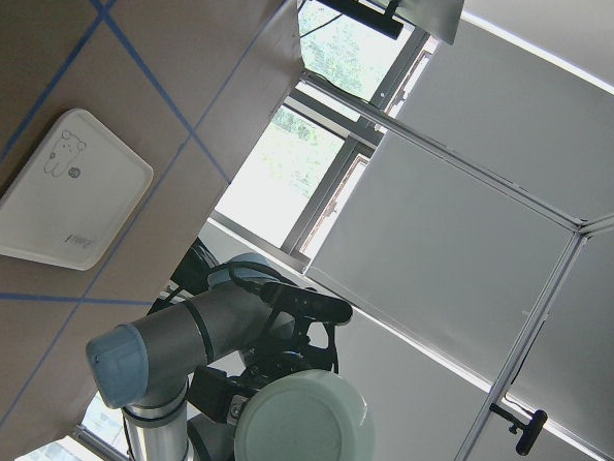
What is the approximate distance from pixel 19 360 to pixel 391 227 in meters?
1.833

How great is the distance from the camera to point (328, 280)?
2411 mm

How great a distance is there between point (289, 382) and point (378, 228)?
2099 mm

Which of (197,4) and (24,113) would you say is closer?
(24,113)

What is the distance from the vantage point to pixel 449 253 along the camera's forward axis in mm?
2352

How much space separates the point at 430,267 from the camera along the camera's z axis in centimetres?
235.3

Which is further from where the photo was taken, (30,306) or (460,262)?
(460,262)

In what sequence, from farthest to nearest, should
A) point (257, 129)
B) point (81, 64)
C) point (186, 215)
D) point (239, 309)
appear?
1. point (257, 129)
2. point (186, 215)
3. point (81, 64)
4. point (239, 309)

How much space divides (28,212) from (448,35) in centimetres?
105.2

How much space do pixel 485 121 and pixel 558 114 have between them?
368mm

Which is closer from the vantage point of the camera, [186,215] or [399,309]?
[186,215]

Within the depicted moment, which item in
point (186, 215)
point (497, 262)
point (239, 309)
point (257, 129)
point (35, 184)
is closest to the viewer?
point (239, 309)

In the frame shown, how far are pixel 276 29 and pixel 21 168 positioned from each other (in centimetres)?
65.7

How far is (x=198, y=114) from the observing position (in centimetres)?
96.1

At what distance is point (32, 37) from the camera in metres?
0.520

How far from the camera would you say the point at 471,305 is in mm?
2302

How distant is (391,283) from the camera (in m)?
2.367

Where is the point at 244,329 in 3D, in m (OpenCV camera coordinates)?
(-0.071, 0.111, 0.537)

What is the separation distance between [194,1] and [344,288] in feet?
5.931

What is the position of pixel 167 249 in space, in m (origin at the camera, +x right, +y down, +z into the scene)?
(-0.349, 0.048, 1.202)

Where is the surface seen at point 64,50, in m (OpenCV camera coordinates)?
(-0.289, -0.215, 0.570)

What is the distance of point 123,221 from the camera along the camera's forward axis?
92.0 centimetres

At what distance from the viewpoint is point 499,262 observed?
231.7 cm
